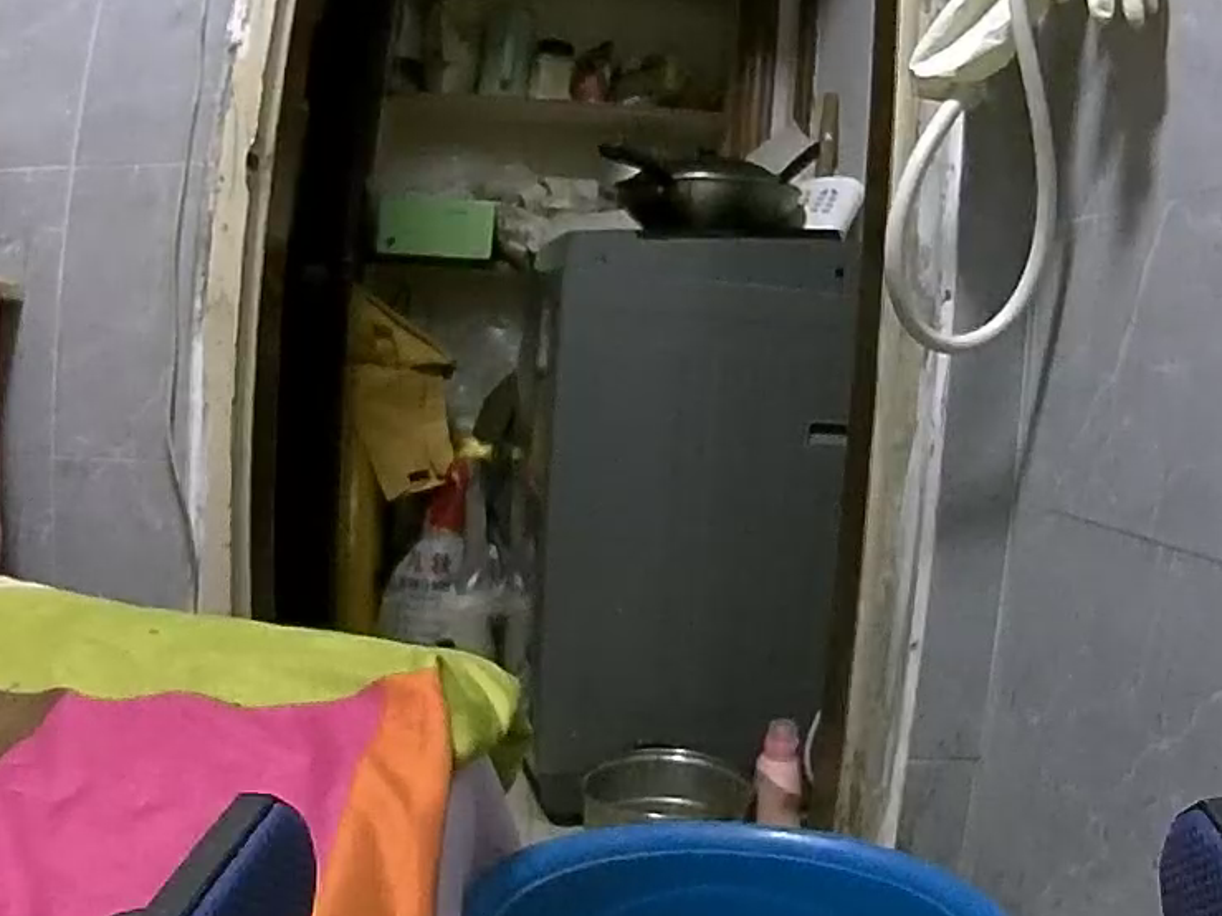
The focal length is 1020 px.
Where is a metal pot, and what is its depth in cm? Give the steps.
Pixel: (701, 192)
Opposite edges: (616, 185), (802, 207)
Span in the image = √((802 − 616)² + (207 − 185)²) = 187 px
Physical span ≈ 30.1 cm
Depth = focal length × physical span / span in the image = 1020 × 30.1 / 187 = 164.2 cm
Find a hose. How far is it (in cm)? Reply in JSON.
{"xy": [921, 326], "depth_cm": 92.0}
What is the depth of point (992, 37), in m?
0.866
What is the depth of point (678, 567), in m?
1.390
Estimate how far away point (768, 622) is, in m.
1.430
